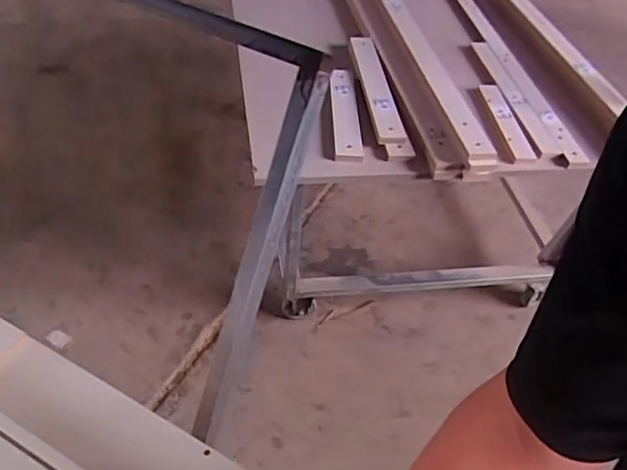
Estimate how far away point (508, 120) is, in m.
1.363
